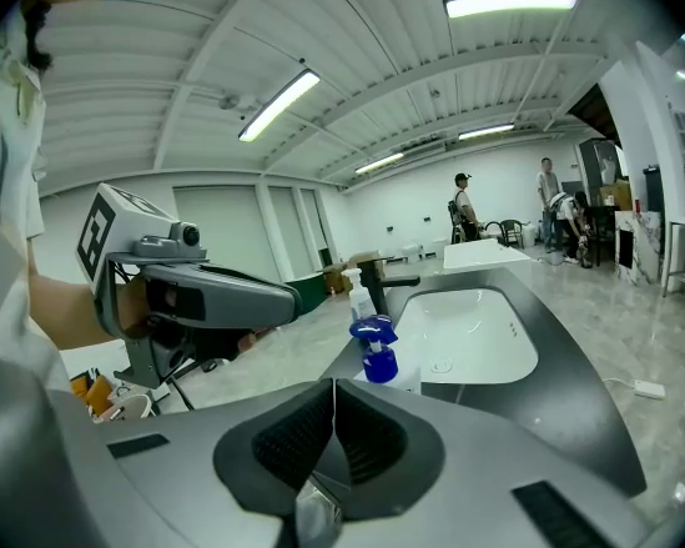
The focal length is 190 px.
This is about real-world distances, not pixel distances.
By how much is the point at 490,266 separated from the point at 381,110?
2913 millimetres

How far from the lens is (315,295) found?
3.487m

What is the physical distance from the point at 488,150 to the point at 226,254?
246.09 inches

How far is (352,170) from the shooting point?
187.61 inches

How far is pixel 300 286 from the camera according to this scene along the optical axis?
3.202 m

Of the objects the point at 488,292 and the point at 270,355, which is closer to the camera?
the point at 488,292

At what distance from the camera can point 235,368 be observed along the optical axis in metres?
1.905

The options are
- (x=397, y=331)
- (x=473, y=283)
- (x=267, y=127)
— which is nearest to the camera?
(x=397, y=331)

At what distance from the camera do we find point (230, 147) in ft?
7.810

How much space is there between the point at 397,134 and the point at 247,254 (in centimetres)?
389.8

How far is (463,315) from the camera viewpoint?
21.76 inches

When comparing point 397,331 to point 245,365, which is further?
point 245,365

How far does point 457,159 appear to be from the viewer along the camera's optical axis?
13.409 feet

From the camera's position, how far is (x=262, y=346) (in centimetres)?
237.0

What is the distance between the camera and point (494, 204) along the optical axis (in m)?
3.807

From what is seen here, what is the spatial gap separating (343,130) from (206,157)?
91.91 inches

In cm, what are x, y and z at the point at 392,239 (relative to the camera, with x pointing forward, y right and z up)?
(540.1, 145.6, 102.3)

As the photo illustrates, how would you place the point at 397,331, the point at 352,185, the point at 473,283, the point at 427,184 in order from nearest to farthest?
the point at 397,331
the point at 473,283
the point at 427,184
the point at 352,185

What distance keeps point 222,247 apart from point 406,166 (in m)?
4.754

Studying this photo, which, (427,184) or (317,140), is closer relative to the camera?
(317,140)

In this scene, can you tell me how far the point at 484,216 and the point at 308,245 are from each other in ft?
14.425

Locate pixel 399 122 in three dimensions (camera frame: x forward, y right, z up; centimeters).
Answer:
(303.3, 111.5, 289.3)

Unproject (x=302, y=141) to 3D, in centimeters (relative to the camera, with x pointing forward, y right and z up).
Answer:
(270.7, -62.8, 216.6)
